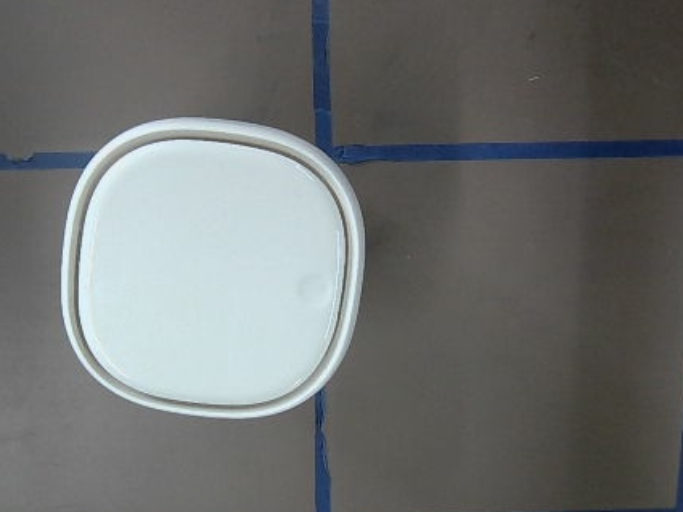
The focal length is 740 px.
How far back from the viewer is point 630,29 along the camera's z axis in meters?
0.454

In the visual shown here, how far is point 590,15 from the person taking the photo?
0.451m

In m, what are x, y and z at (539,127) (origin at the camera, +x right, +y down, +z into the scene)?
(0.117, -0.076, 0.457)

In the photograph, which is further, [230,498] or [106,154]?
[230,498]

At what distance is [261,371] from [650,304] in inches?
10.89

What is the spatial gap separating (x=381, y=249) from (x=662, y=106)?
18.7 cm

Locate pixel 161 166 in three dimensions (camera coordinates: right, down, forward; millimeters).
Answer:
(-75, -37, 306)

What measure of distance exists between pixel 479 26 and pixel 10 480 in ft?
1.328

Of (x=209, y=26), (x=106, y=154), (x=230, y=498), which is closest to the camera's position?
(x=106, y=154)

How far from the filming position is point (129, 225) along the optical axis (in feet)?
1.012

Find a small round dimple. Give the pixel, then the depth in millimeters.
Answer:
[315,284], 319 millimeters

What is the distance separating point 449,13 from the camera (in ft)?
1.455

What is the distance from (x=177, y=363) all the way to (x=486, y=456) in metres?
0.248

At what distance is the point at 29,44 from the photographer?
42.5 cm

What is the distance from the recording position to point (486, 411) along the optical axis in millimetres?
479

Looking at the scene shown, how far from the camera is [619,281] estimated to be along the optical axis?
0.474 m

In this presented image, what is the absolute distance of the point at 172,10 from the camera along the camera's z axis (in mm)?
430

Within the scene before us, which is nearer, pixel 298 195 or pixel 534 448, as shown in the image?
pixel 298 195
